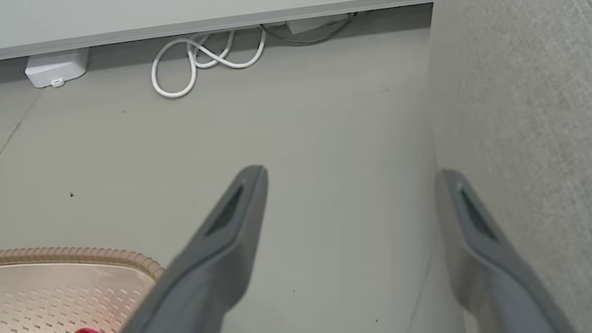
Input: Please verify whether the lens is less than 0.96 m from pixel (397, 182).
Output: yes
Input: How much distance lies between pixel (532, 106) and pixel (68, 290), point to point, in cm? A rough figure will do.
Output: Best guess: 39 cm.
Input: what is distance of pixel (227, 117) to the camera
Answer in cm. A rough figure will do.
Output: Looks like 66 cm.
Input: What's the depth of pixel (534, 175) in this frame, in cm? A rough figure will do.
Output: That's 16 cm.
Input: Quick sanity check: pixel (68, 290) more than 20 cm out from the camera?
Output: yes
